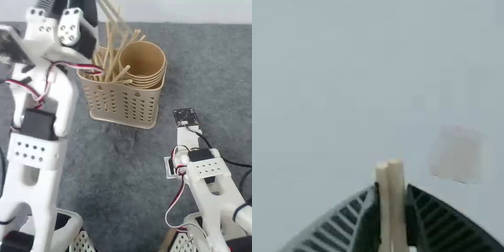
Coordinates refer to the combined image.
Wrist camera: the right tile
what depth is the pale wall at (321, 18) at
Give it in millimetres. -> 421 millimetres.
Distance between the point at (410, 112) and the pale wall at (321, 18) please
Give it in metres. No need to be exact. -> 0.13 metres.
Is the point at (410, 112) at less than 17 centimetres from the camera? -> No.
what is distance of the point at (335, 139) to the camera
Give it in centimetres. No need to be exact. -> 41 centimetres.
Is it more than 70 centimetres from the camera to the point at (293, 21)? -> No.
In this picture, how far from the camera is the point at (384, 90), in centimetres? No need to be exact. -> 42 centimetres.
